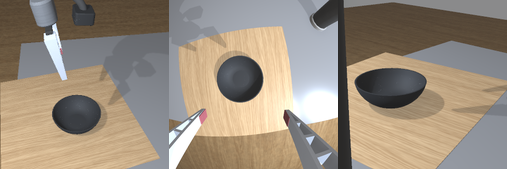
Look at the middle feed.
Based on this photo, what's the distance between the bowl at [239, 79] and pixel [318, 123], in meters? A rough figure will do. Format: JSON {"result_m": 1.28}
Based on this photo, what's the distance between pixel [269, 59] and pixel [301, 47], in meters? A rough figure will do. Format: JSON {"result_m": 0.14}
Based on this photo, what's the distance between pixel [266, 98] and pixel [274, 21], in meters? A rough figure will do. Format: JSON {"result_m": 0.30}
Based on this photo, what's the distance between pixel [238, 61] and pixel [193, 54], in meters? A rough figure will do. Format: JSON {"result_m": 0.20}
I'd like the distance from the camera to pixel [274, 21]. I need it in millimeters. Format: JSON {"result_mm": 328}
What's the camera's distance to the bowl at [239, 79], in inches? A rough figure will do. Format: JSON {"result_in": 13}
